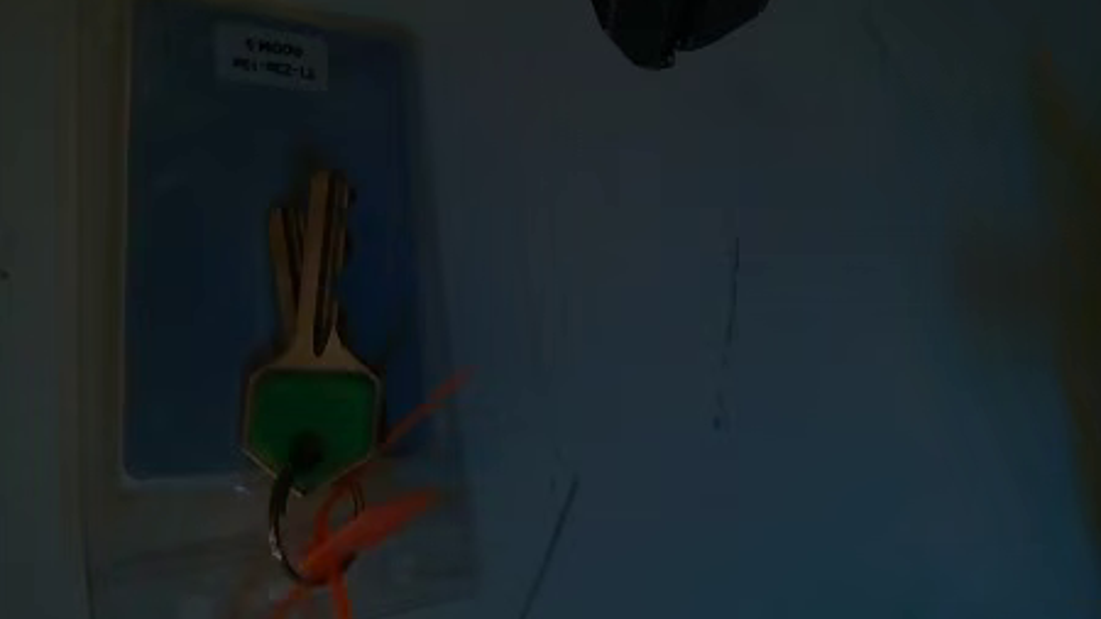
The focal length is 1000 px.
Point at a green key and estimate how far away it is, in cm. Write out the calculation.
Position in the image: (314, 402)
Edge pixels: (310, 187), (310, 490)
Span in the image = 490 - 187 = 303 px
Real span ≈ 5.1 cm
Distance = focal length × real span / span in the image = 1000 × 5.1 / 303 = 16.8 cm
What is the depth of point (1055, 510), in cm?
22.3
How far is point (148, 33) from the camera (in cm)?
17.1
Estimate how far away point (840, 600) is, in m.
0.199
